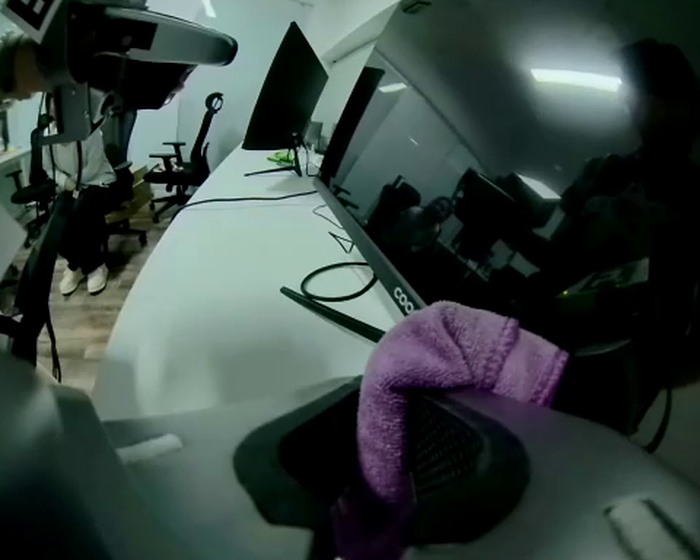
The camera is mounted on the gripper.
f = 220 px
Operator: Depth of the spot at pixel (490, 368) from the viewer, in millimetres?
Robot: Approximately 77 mm.
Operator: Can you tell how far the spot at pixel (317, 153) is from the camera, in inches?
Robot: Somewhere near 57.2 in.
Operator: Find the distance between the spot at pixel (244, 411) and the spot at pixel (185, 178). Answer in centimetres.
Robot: I'd say 237.9 cm.
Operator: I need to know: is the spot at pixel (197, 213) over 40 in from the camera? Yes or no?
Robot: No
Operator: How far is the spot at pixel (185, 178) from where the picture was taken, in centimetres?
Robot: Looks like 174.9 cm.
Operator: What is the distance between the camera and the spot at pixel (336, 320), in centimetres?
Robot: 27.0 cm from the camera.
